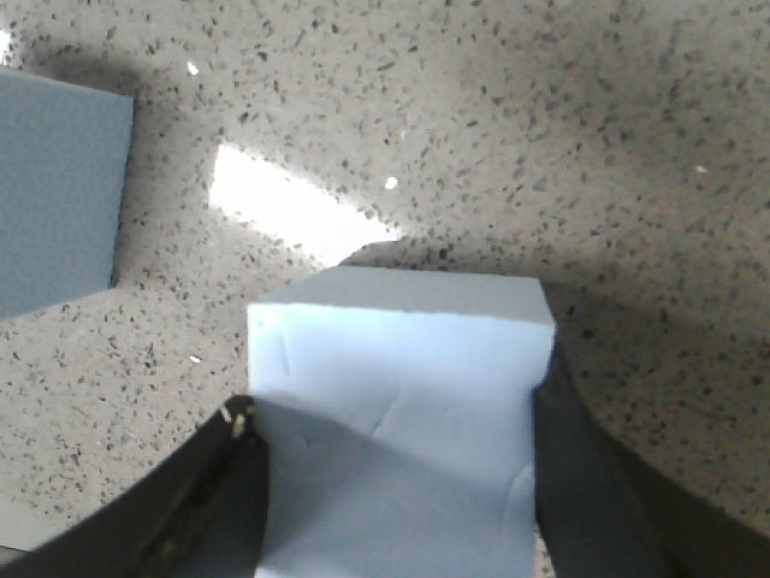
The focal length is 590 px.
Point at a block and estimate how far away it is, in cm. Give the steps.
Position in the image: (65, 133)
Edges: (66, 84), (66, 300)
Size in pixels = 300 - 84 = 216 px
Physical size ≈ 5.8 cm
Distance = focal length · physical size / size in pixels = 590 · 5.8 / 216 = 15.8 cm
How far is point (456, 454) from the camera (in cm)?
11.3
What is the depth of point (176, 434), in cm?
19.1
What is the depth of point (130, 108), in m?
0.174
